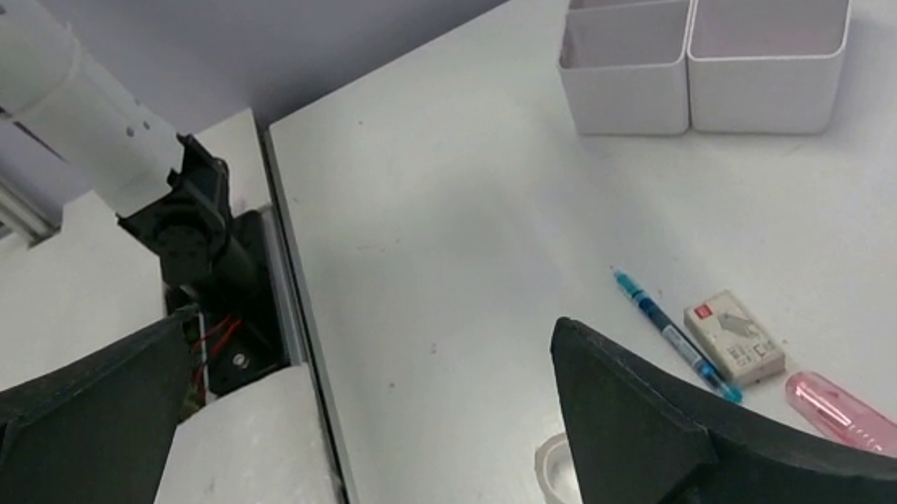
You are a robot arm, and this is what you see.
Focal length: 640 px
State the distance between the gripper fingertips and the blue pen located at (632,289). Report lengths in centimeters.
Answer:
The gap is 32.2 cm.
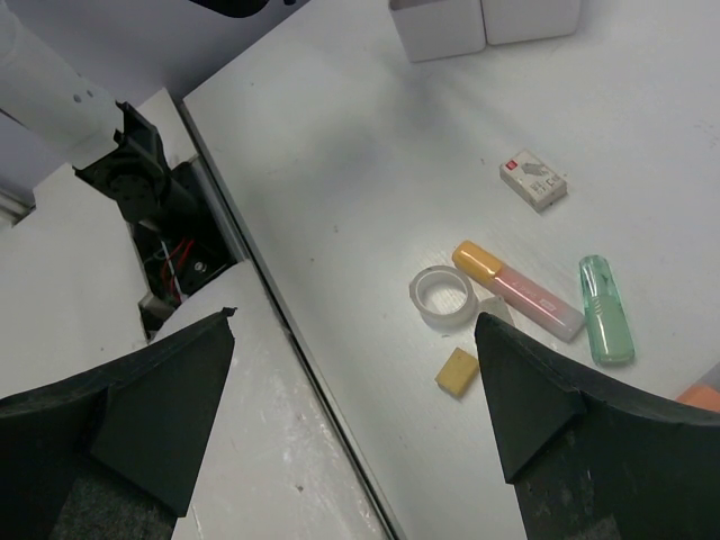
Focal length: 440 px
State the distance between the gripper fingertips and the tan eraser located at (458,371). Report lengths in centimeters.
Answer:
The gap is 21.5 cm.
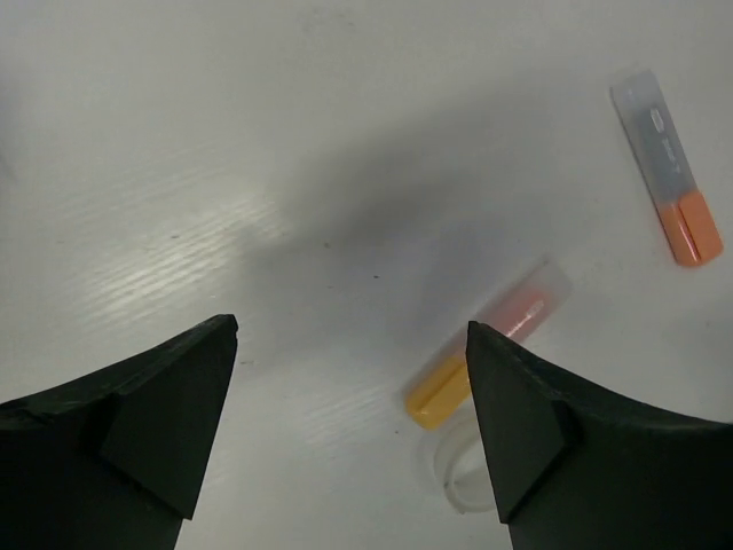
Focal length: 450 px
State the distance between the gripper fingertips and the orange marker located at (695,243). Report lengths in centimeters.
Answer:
The gap is 22.4 cm.
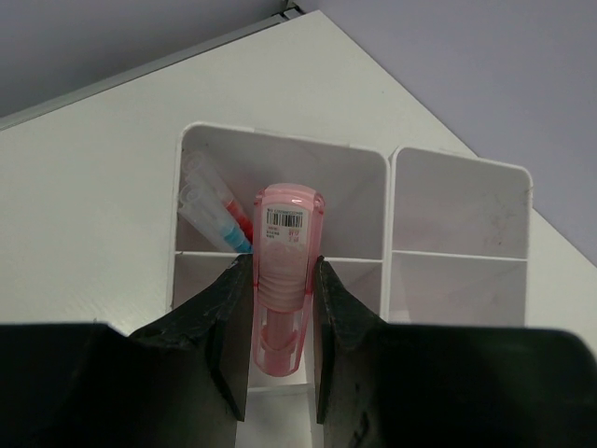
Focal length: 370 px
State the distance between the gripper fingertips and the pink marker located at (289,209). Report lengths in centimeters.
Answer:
The gap is 2.9 cm.
